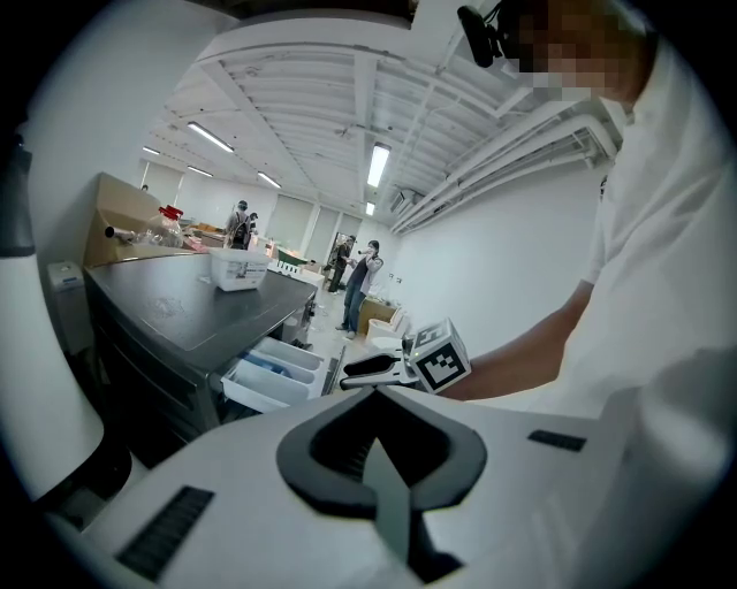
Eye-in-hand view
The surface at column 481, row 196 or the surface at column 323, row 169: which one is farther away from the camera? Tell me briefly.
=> The surface at column 323, row 169, by depth.
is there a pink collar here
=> no
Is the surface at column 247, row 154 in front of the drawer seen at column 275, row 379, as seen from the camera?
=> no
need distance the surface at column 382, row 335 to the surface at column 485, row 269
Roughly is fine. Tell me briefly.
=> Best guess: 1.7m.
